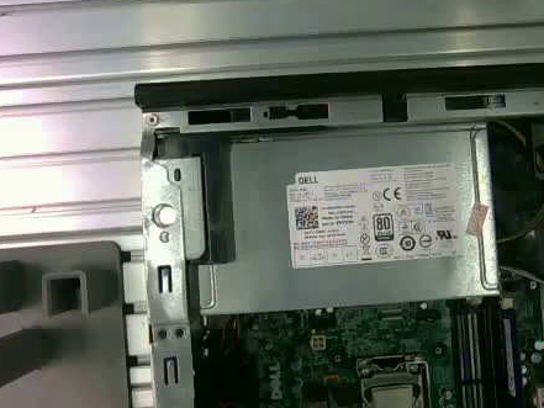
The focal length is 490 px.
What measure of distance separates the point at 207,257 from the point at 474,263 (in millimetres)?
119

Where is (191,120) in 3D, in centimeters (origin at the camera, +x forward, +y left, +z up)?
(21.3, 3.4, 3.6)

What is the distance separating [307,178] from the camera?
0.721 feet

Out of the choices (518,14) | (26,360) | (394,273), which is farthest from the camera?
(518,14)

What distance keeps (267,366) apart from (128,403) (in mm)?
109

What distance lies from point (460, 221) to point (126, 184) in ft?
0.842

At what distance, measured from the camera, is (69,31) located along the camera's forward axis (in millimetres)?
391

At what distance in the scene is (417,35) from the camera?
1.249 feet

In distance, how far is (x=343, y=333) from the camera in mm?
354

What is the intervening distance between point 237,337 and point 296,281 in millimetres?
152

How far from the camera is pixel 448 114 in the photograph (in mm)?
212

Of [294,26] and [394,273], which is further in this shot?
[294,26]

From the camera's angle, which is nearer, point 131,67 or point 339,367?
point 339,367

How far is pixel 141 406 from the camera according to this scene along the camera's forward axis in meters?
0.368

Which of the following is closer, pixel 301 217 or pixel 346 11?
pixel 301 217

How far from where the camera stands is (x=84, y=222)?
1.247 feet

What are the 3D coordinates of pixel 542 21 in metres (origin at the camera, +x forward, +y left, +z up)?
(0.378, -0.214, 0.145)

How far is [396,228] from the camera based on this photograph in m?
0.218

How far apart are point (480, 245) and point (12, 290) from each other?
32.6 cm

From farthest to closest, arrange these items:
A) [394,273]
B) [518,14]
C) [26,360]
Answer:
[518,14] → [26,360] → [394,273]

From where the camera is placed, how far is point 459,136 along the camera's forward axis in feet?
0.719

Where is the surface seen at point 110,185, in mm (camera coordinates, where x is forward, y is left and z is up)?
(381, 123, 14)

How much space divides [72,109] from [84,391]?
215 mm
